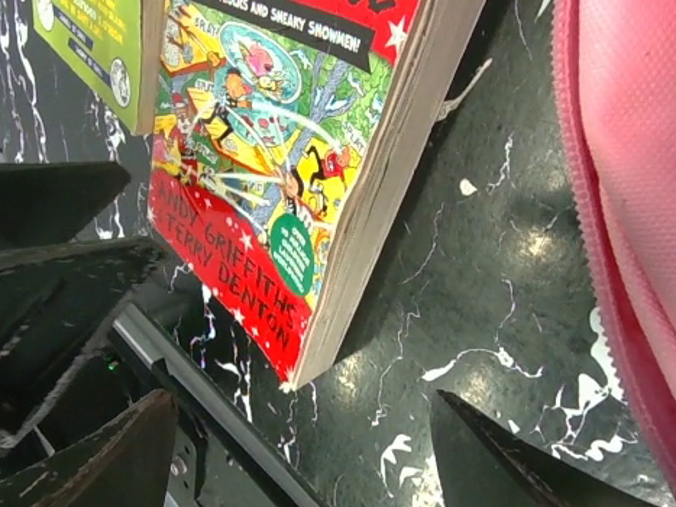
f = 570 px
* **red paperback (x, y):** (x=290, y=105)
